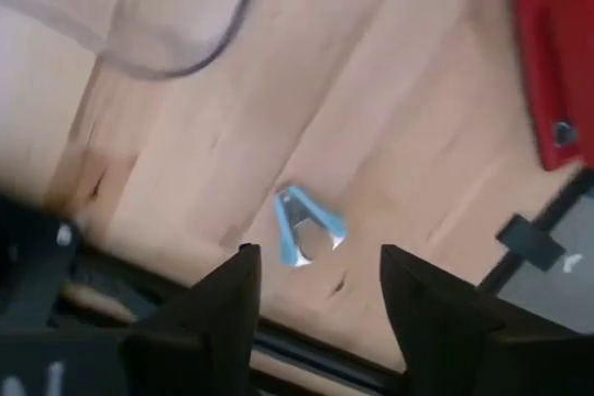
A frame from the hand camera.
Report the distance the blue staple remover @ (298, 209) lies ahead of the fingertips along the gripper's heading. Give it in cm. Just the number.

13.7

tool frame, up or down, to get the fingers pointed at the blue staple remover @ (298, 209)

down

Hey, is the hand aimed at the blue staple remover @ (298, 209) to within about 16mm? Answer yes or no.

No

